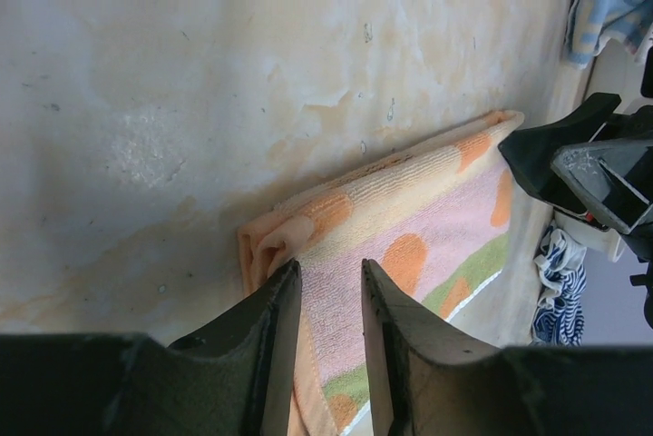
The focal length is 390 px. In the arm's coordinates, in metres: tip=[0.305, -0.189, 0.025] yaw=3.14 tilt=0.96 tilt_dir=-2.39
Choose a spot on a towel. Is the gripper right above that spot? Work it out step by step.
Towel: pixel (633, 22)
Spot straight below the gripper: (318, 265)
Gap right in the picture: about 0.381 m
Gap up in the picture: about 0.137 m
Picture right, in the arm's axes = (cos(yaw), sin(yaw)) = (cos(3.14), sin(3.14)) = (-1.000, 0.002)
Picture up, in the arm's axes = (-sin(yaw), cos(yaw)) = (-0.002, -1.000)
Move = gap right * picture right + gap up * picture up = 0.381 * (-1.000, 0.002) + 0.137 * (-0.002, -1.000) = (-0.381, -0.136) m
Target = tip + move = (0.305, -0.189) + (-0.381, -0.136) = (-0.076, -0.325) m
Distance to move = sqrt((-0.381)^2 + (-0.136)^2) = 0.405 m
Lined up (within 0.02 m)? 0.405 >= 0.02, so no
